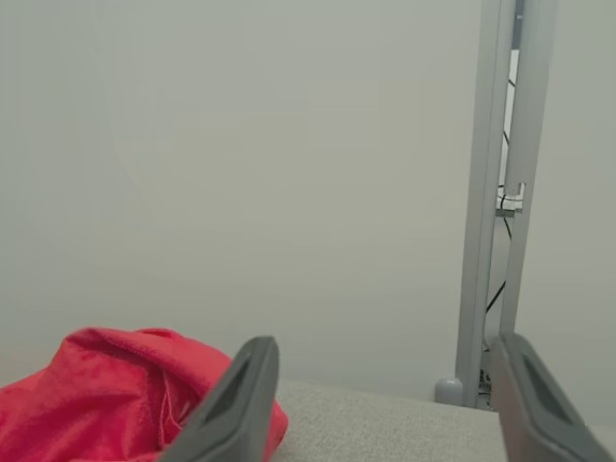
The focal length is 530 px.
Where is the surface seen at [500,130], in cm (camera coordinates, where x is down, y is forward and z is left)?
(-11.4, 59.6, -21.9)

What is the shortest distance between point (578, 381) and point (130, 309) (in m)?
0.633

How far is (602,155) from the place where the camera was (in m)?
0.562

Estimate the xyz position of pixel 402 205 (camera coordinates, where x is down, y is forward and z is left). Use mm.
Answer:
(-30, 649, -115)

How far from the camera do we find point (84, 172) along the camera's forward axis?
777mm

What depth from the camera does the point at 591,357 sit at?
2.043 ft

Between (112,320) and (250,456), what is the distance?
80.2 centimetres

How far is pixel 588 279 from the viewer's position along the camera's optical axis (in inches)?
23.67

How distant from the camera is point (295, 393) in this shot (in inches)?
17.10

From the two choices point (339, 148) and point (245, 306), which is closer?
point (339, 148)

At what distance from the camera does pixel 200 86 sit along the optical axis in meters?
0.692

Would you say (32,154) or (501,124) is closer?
(501,124)

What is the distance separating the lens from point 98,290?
2.706ft

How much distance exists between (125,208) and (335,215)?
299mm

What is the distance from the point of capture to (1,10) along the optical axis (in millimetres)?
748

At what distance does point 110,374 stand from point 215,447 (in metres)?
0.237

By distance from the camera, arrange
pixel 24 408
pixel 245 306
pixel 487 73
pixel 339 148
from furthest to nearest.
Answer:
pixel 245 306
pixel 339 148
pixel 487 73
pixel 24 408

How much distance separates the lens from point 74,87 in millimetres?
746

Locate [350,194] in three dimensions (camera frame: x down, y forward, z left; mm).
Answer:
(-43, 666, -52)

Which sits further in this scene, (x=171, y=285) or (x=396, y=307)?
(x=171, y=285)

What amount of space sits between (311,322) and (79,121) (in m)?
0.410

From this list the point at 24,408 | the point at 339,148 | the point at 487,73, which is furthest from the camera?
the point at 339,148

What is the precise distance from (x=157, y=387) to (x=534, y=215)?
18.67 inches
